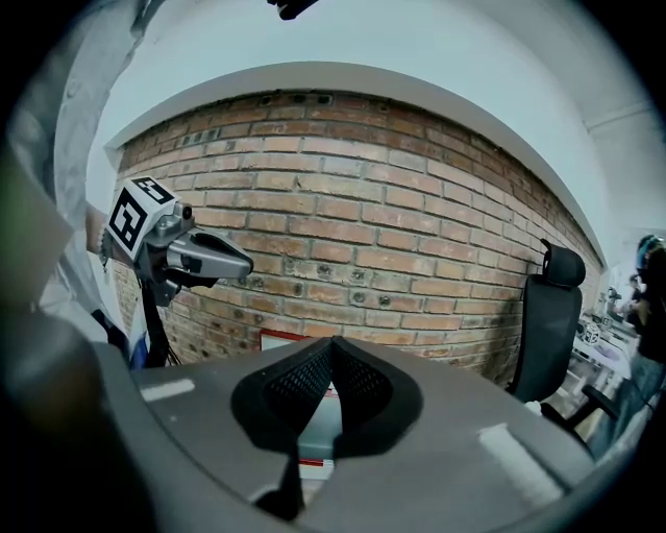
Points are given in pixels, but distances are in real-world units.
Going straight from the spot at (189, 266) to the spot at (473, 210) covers 70.4 centimeters.
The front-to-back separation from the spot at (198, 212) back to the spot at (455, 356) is 7.1 centimeters.
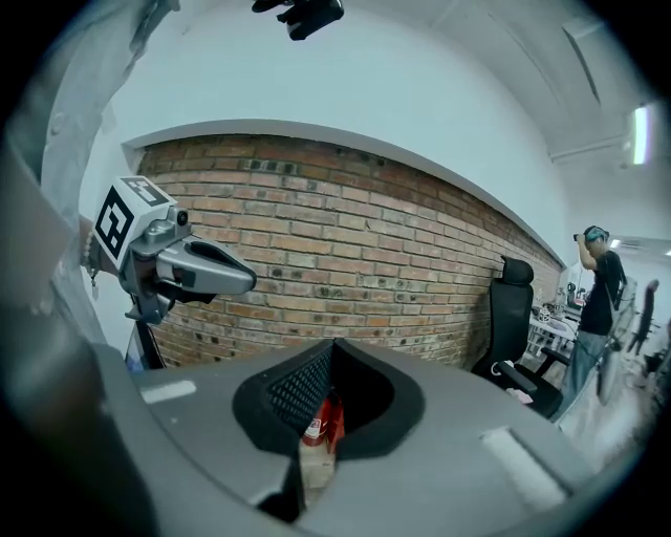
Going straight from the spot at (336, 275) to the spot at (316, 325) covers 23.7 centimeters.
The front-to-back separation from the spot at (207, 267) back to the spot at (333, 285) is 51.5 centimeters.
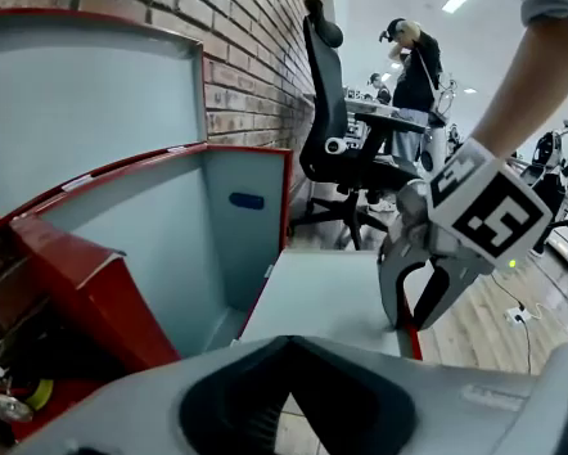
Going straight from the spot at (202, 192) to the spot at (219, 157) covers 8.2 centimeters.
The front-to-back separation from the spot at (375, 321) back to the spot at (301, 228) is 89.4 centimeters.
